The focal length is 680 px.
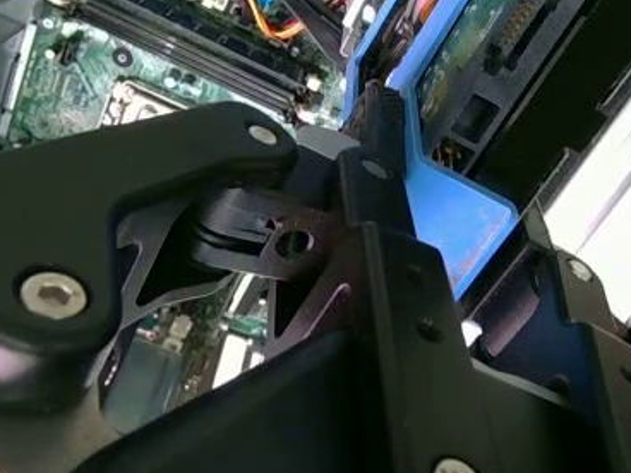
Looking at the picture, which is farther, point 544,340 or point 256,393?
point 544,340

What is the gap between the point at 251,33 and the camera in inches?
15.27

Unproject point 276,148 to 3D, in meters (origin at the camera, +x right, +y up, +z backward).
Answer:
(-0.006, 0.014, -0.107)

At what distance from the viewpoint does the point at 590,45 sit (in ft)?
0.396

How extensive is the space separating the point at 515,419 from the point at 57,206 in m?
0.060

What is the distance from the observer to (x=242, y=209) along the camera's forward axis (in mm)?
102

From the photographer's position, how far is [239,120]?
0.109 metres

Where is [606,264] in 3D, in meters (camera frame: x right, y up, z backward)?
(0.213, -0.021, -0.480)

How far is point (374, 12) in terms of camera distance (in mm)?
253

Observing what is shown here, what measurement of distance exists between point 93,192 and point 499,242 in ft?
0.251

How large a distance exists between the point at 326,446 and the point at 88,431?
24mm

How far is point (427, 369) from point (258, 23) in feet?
1.001

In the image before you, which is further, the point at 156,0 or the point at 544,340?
the point at 156,0

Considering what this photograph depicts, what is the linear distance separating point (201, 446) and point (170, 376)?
41.0 cm

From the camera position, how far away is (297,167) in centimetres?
11.1

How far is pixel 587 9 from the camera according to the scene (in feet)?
0.387

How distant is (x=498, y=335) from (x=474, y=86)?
0.158 ft

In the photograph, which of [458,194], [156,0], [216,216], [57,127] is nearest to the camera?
[216,216]

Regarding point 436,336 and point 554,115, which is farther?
point 554,115

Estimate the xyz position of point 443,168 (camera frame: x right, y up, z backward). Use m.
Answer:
(0.024, 0.013, -0.127)

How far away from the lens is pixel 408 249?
94 mm

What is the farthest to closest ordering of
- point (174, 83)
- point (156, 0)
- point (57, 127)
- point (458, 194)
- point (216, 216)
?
point (57, 127) → point (174, 83) → point (156, 0) → point (458, 194) → point (216, 216)

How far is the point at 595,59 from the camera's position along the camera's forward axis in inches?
4.78
